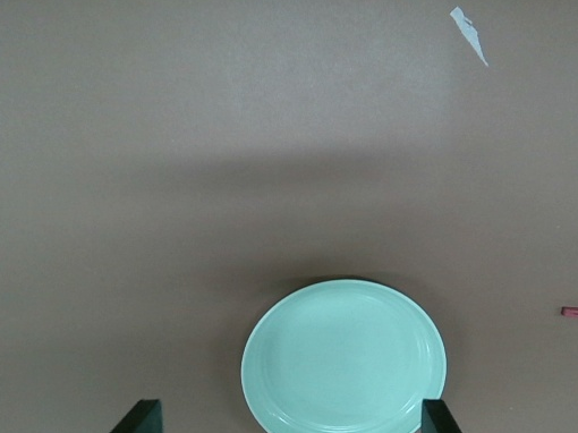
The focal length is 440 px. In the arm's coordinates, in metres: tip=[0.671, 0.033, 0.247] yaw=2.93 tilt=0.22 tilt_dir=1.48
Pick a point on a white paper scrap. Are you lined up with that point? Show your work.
White paper scrap: at (465, 23)
Going straight down, the gripper lands at: (301, 228)
Error right in the image ≈ 0.142 m
Error up in the image ≈ 0.171 m
Image right, in the arm's axes = (cos(yaw), sin(yaw)) = (cos(2.93), sin(2.93)) = (-0.978, 0.210)
Image up, in the arm's axes = (-sin(yaw), cos(yaw)) = (-0.210, -0.978)
Move = error right · image right + error up · image up = 0.142 · (-0.978, 0.210) + 0.171 · (-0.210, -0.978) = (-0.175, -0.137) m
Goal = tip + move = (0.671, 0.033) + (-0.175, -0.137) = (0.496, -0.104) m
Distance to move = √((-0.175)² + (-0.137)²) = 0.222 m
Lined up (within 0.02 m)? 0.222 ≥ 0.02, so no
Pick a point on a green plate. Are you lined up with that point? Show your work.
Green plate: at (343, 359)
Going straight down, the gripper lands at: (301, 228)
Error right in the image ≈ 0.037 m
Error up in the image ≈ -0.136 m
Image right, in the arm's axes = (cos(yaw), sin(yaw)) = (cos(2.93), sin(2.93)) = (-0.978, 0.210)
Image up, in the arm's axes = (-sin(yaw), cos(yaw)) = (-0.210, -0.978)
Move = error right · image right + error up · image up = 0.037 · (-0.978, 0.210) + (-0.136) · (-0.210, -0.978) = (-0.008, 0.141) m
Goal = tip + move = (0.671, 0.033) + (-0.008, 0.141) = (0.663, 0.174) m
Distance to move = √((-0.008)² + 0.141²) = 0.141 m
Lined up (within 0.02 m)? 0.141 ≥ 0.02, so no
